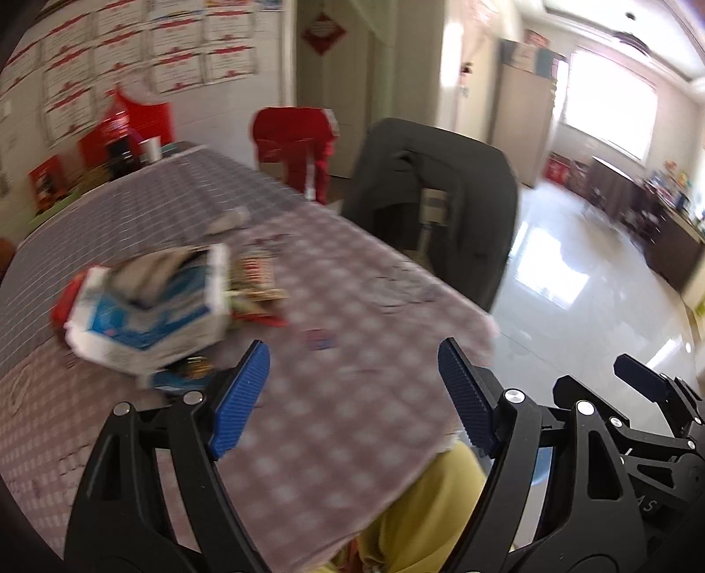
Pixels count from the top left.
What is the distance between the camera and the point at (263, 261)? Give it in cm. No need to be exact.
30 cm from the camera.
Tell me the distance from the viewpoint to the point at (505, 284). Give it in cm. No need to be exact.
Estimated at 136 cm.
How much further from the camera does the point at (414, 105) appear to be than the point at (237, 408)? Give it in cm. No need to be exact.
The gap is 166 cm.
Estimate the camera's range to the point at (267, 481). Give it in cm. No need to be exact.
Looks like 13 cm.
